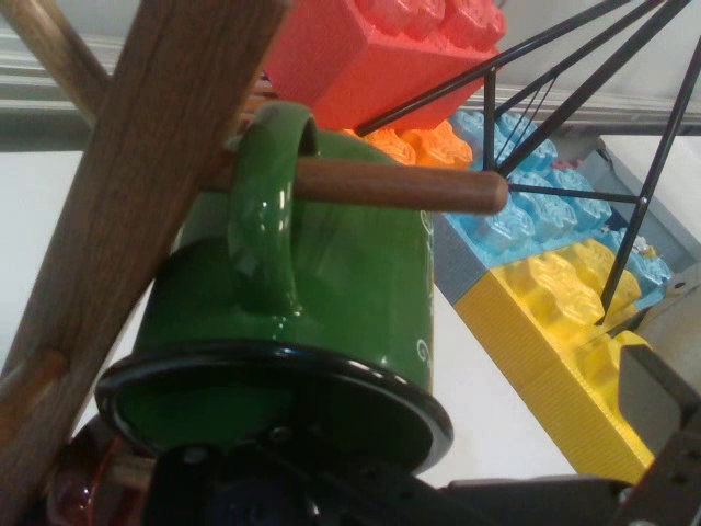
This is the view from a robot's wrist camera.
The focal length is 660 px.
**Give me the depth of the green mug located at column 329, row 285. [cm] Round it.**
16 centimeters

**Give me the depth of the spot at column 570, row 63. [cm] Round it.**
103 centimeters

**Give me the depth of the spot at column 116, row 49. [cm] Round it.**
65 centimeters

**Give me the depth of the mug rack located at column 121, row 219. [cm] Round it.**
14 centimeters

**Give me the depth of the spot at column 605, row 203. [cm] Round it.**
116 centimeters

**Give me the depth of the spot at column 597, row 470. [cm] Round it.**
83 centimeters

